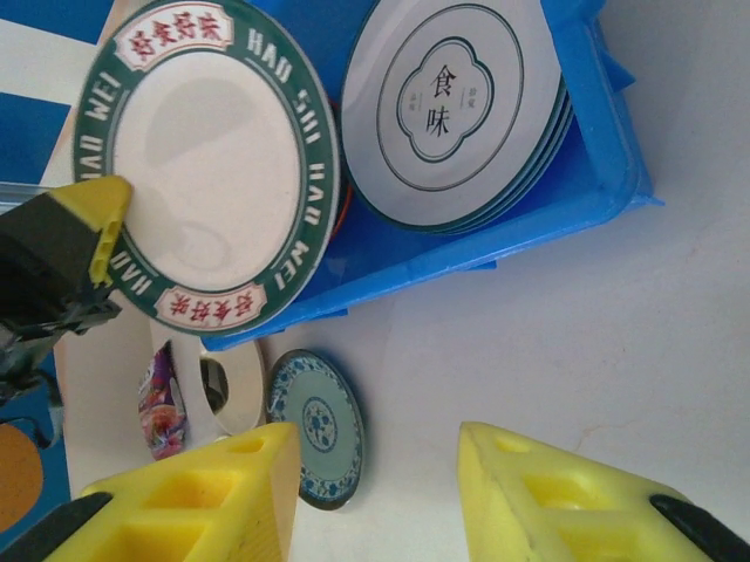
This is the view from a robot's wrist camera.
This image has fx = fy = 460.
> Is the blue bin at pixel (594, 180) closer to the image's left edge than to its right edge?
no
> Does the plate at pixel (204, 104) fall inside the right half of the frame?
no
